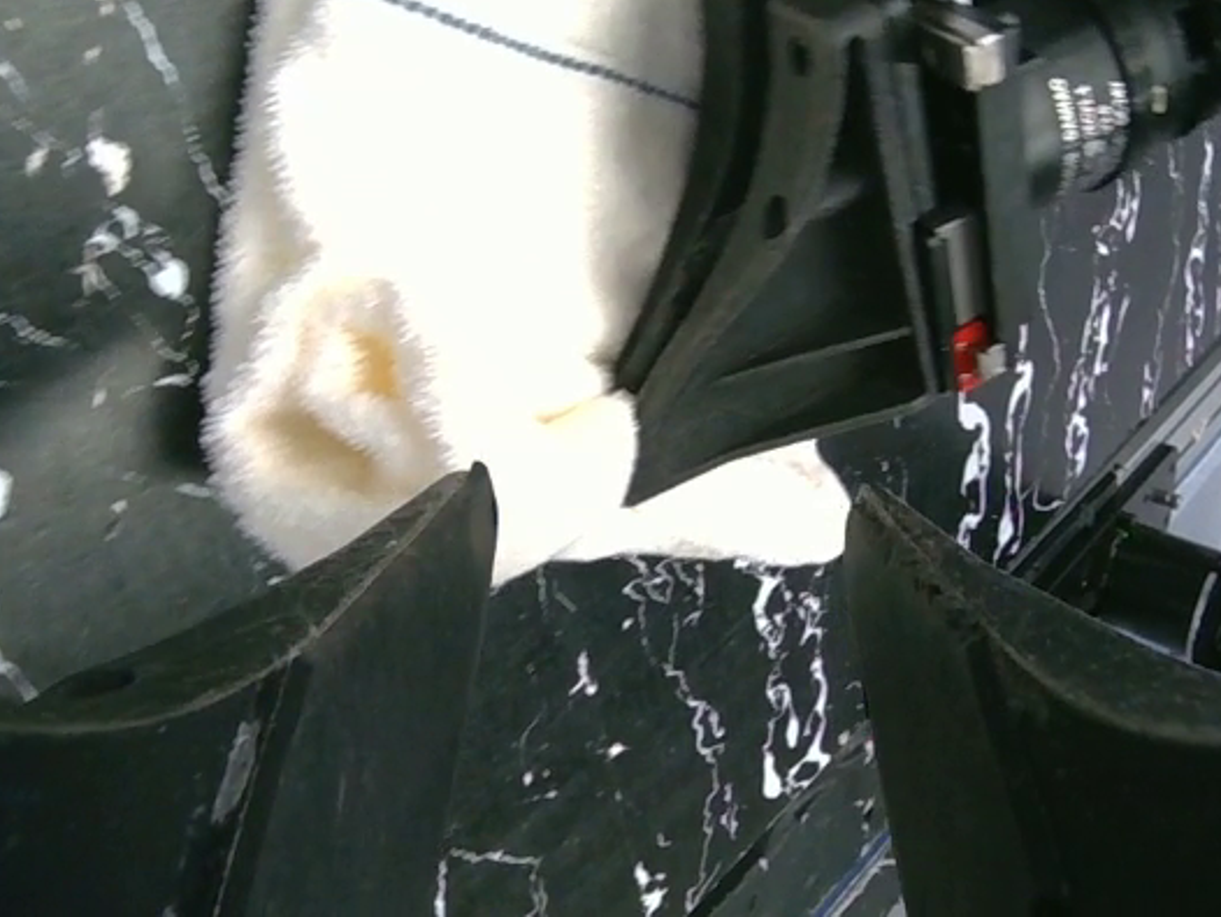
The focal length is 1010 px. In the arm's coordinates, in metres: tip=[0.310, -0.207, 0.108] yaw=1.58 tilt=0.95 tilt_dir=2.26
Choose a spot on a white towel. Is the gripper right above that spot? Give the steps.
White towel: at (479, 22)
Where the gripper would land: (417, 393)
Gap right in the picture ≈ 0.029 m
Gap up in the picture ≈ 0.067 m
Picture right, in the arm's axes = (cos(yaw), sin(yaw)) = (cos(1.58), sin(1.58)) = (-0.009, 1.000)
Picture up, in the arm's axes = (-sin(yaw), cos(yaw)) = (-1.000, -0.009)
Move = gap right × picture right + gap up × picture up = 0.029 × (-0.009, 1.000) + 0.067 × (-1.000, -0.009) = (-0.067, 0.028) m
Goal = tip + move = (0.310, -0.207) + (-0.067, 0.028) = (0.243, -0.179) m
Distance to move = √((-0.067)² + 0.028²) = 0.073 m
Lined up (within 0.02 m)? 0.073 ≥ 0.02, so no
